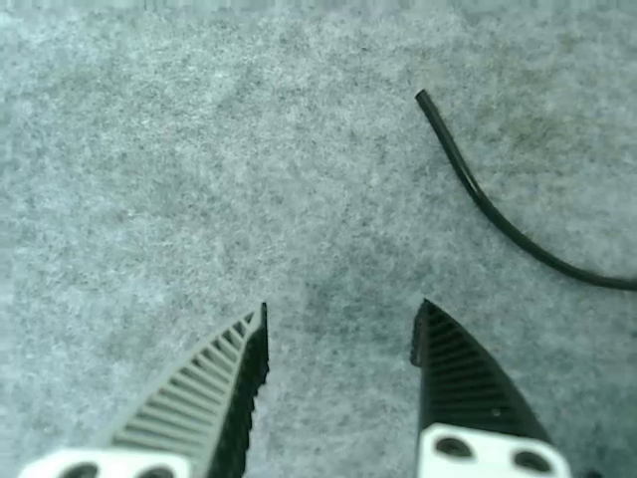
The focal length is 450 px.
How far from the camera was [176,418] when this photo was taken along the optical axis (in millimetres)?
84

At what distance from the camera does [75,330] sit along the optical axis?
16.7 cm

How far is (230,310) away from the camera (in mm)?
170

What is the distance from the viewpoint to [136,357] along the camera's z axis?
168 millimetres

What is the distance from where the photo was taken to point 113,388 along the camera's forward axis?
0.551 feet

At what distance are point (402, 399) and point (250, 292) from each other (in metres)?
0.069

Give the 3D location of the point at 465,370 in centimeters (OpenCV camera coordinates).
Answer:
(3.6, 3.1, 10.5)

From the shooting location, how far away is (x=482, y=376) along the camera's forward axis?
0.335ft

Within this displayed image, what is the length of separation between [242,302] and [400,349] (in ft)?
0.202

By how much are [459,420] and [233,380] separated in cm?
4.6

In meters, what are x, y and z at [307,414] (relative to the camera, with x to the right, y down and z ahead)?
(-0.001, 0.066, 0.167)

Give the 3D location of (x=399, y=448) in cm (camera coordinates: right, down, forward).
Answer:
(3.3, 7.8, 16.7)

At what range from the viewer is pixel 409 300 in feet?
0.557

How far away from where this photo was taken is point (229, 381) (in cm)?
9.3

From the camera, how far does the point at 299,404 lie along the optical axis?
0.167 metres

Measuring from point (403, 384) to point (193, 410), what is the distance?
102mm
